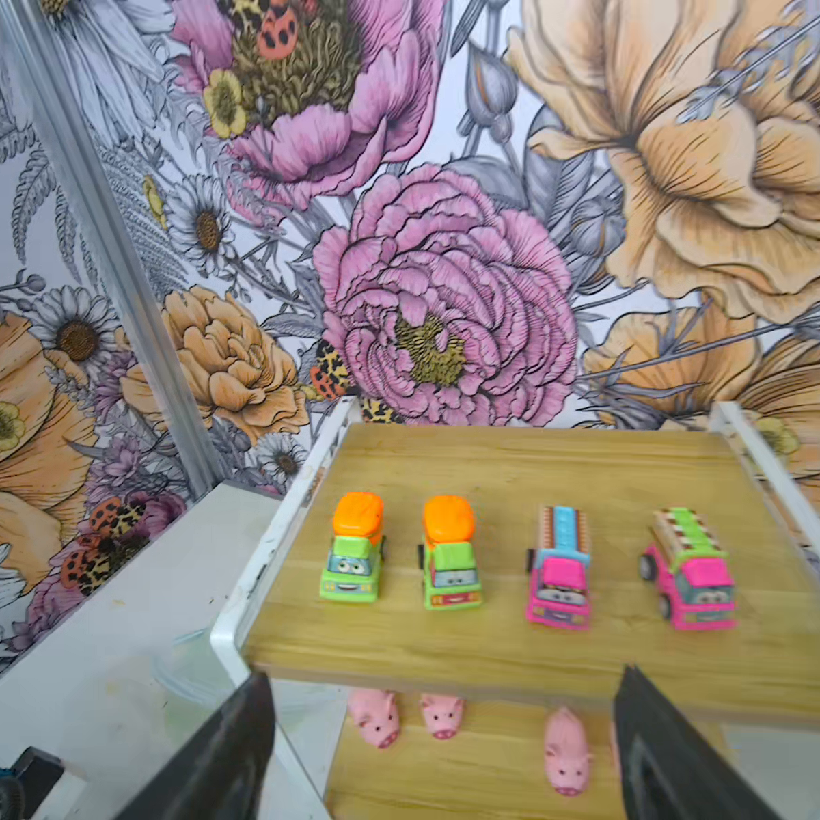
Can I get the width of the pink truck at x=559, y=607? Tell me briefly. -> Just about 3.0 cm.
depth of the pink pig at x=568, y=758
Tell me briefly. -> Roughly 31.2 cm.
